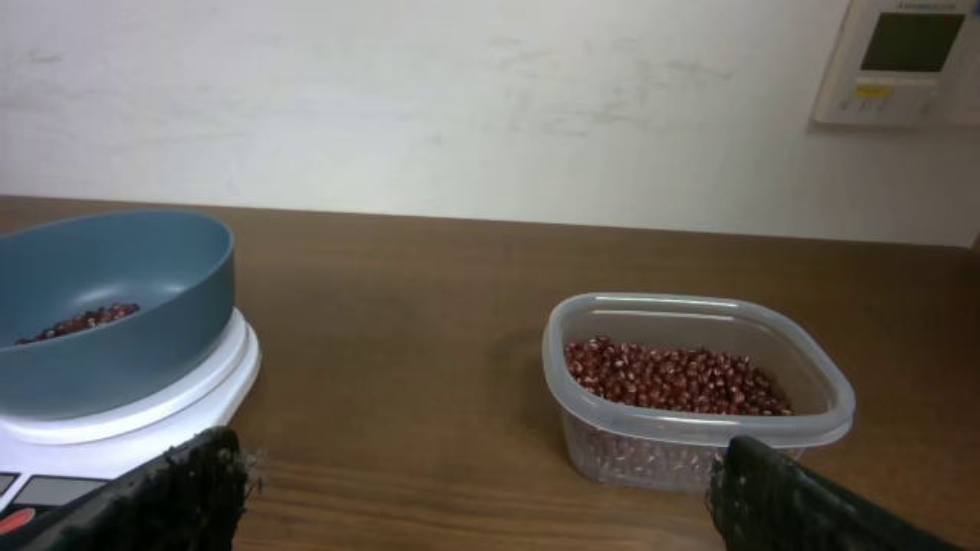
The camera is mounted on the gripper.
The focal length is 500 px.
| fingertip distance (the bowl at column 144, row 257) | 37.5cm |
| fingertip approach distance the white scale at column 66, row 453 | 13.2cm |
| the white scale at column 66, row 453 horizontal side vs hand | Left |
